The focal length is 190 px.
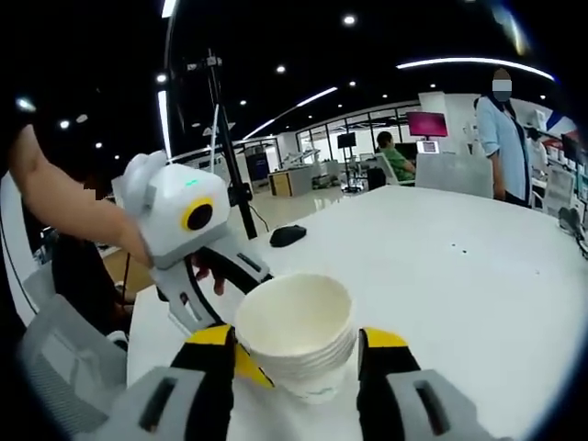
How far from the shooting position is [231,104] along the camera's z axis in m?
3.482

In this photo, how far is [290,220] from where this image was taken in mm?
3146

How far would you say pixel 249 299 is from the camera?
0.361ft

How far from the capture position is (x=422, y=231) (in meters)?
0.404

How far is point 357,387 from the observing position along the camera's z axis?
136 millimetres

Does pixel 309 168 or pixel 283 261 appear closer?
pixel 283 261

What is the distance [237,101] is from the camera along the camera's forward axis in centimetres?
343.6

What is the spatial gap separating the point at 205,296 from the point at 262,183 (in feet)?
18.005

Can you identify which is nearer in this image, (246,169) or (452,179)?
(452,179)

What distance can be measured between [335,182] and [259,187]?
220.9 centimetres

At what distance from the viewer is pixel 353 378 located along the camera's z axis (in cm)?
14.6

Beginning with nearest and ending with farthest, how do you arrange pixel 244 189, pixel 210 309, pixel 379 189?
1. pixel 210 309
2. pixel 244 189
3. pixel 379 189

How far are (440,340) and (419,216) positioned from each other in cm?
43.7

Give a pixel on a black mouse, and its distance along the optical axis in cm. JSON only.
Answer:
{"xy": [288, 235], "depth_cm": 48.8}

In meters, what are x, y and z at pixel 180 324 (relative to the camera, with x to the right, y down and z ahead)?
(-0.088, 0.069, 0.117)

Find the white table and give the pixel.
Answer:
(459,276)

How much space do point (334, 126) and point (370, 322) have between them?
575.0 cm

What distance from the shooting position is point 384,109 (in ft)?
12.711

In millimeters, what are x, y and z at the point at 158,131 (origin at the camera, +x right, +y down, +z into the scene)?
(-3219, -2419, 3190)
